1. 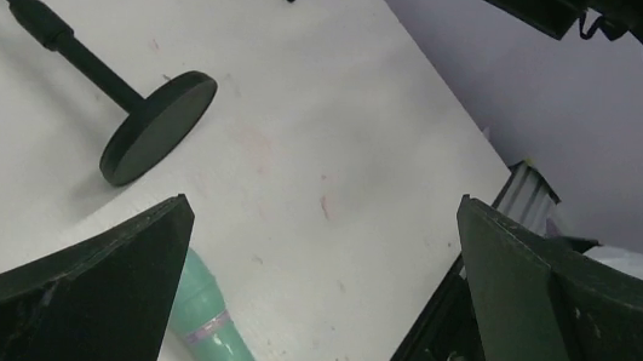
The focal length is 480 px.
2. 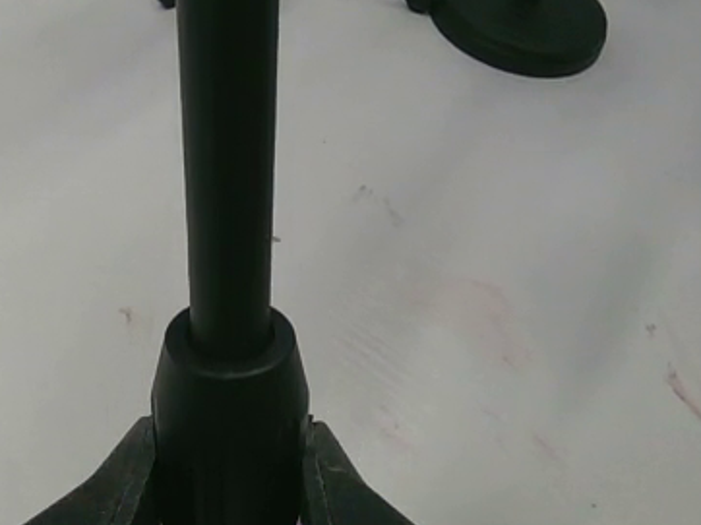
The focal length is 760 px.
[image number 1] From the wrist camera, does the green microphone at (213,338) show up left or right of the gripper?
Left
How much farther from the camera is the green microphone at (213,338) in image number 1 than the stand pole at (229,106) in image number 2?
25.8 cm
